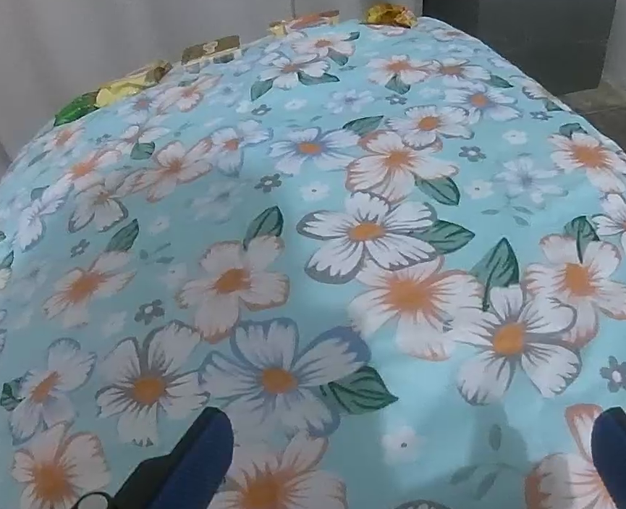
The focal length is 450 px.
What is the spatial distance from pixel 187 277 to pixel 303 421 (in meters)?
0.118

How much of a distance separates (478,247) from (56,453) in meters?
0.236

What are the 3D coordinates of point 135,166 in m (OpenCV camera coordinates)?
(-0.152, -0.074, 0.352)

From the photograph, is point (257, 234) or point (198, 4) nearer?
point (257, 234)

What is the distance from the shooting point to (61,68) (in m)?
1.007

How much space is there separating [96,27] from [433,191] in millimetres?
1126

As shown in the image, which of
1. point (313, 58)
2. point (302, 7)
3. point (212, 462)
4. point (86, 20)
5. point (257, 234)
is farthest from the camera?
point (302, 7)

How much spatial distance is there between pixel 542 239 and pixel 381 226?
0.283 ft

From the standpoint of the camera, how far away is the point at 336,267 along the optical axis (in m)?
0.228

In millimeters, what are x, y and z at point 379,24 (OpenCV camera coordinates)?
(68, -277, 481)

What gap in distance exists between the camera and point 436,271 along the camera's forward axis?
0.685 feet

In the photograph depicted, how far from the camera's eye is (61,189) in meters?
0.359

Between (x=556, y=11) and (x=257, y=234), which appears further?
(x=556, y=11)

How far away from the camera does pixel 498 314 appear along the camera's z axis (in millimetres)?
182

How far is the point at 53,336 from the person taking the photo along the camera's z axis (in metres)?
0.234

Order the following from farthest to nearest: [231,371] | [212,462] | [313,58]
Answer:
[313,58] → [231,371] → [212,462]

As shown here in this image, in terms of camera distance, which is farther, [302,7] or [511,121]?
[302,7]

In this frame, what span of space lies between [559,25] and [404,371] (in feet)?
4.326

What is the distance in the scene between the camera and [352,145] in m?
0.306

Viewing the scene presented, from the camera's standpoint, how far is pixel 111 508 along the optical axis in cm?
6.7

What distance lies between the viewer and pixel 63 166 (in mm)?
391

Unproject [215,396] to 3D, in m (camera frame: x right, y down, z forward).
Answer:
(-0.045, 0.061, 0.188)

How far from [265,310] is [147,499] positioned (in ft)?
0.482
